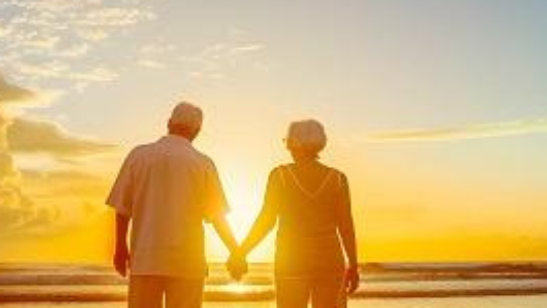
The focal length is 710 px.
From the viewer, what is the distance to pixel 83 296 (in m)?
24.4

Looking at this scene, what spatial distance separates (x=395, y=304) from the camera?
20999 millimetres

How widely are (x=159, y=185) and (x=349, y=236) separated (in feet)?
6.20

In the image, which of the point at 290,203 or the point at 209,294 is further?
the point at 209,294

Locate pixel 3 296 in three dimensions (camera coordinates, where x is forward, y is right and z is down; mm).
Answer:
(23694, -9386, 4929)

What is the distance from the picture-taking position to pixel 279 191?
6.56 metres

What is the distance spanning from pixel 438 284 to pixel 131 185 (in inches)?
1202

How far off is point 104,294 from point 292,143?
67.6 ft

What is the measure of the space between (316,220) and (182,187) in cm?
132

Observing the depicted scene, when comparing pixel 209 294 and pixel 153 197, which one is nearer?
pixel 153 197

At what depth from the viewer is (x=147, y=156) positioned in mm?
6010

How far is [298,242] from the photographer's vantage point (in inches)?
253

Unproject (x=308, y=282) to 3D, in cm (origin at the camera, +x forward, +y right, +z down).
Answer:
(639, 31, 117)

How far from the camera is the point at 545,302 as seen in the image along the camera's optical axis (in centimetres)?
2174

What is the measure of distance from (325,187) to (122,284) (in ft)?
98.5

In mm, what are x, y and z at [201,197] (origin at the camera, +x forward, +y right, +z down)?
(6046, -624, 376)

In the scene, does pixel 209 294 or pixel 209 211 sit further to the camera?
pixel 209 294

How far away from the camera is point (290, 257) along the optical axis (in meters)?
6.43

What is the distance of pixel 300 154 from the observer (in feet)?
21.8

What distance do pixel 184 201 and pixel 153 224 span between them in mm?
323

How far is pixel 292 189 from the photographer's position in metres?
6.51
